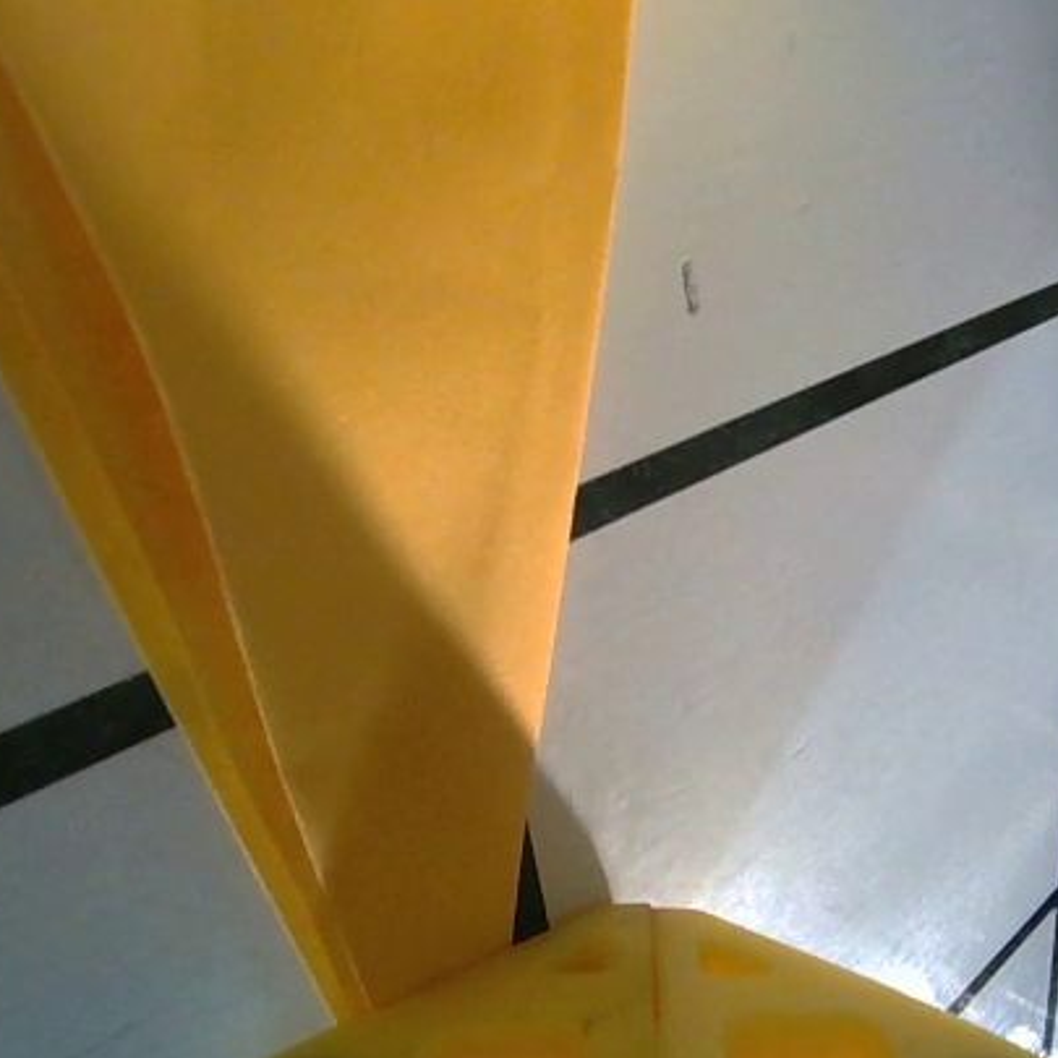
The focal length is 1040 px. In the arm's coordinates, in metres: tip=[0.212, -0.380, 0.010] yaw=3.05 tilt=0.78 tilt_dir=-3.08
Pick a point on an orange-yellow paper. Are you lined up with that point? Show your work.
Orange-yellow paper: at (335, 168)
Going straight down, the gripper lands at: (629, 954)
Gap right in the picture: about -0.022 m
Gap up in the picture: about 0.066 m
Picture right, in the arm's axes = (cos(yaw), sin(yaw)) = (cos(3.05), sin(3.05)) = (-0.996, 0.091)
Picture up, in the arm's axes = (-sin(yaw), cos(yaw)) = (-0.091, -0.996)
Move = gap right * picture right + gap up * picture up = -0.022 * (-0.996, 0.091) + 0.066 * (-0.091, -0.996) = (0.016, -0.068) m
Target = tip + move = (0.212, -0.380) + (0.016, -0.068) = (0.228, -0.448) m
Distance to move = sqrt(0.016^2 + (-0.068)^2) = 0.070 m
Lined up (within 0.02 m)? 0.070 >= 0.02, so no
